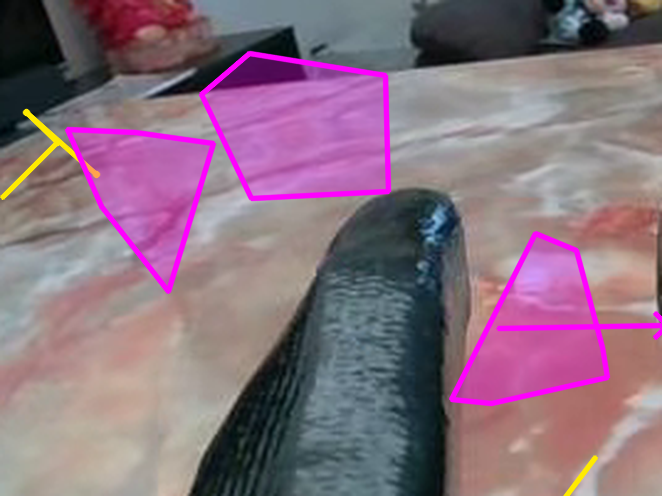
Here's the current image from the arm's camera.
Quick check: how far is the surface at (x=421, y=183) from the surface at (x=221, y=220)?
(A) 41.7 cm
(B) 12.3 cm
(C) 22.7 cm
(B) 12.3 cm
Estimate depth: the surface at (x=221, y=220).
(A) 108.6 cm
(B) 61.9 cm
(B) 61.9 cm
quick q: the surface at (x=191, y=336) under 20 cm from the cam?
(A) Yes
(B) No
(B) No
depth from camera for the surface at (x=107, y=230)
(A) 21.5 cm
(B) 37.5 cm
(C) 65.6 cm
(C) 65.6 cm
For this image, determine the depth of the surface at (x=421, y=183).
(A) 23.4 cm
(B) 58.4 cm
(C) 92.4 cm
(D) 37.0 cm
(B) 58.4 cm
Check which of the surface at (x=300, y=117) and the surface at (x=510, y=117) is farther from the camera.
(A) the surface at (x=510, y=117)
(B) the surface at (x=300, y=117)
(B) the surface at (x=300, y=117)
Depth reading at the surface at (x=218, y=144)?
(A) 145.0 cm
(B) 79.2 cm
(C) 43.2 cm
(B) 79.2 cm
